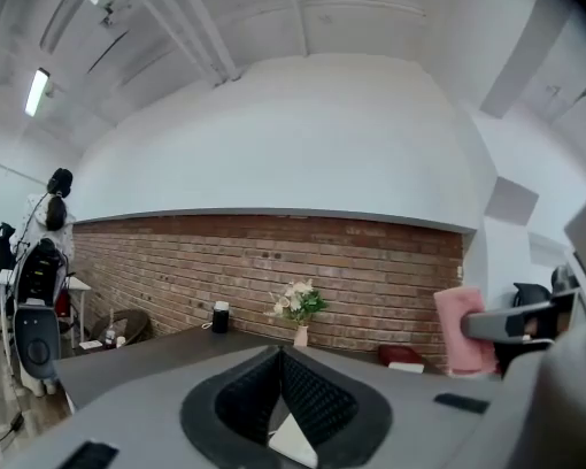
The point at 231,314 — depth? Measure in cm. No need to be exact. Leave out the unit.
89
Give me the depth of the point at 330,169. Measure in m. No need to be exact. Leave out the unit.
0.90
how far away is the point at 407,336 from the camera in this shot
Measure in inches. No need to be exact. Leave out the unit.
29
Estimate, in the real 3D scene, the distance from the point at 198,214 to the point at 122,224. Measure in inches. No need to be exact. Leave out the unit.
44
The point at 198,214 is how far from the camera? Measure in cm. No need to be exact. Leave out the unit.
106
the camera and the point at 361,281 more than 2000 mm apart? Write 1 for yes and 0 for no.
0
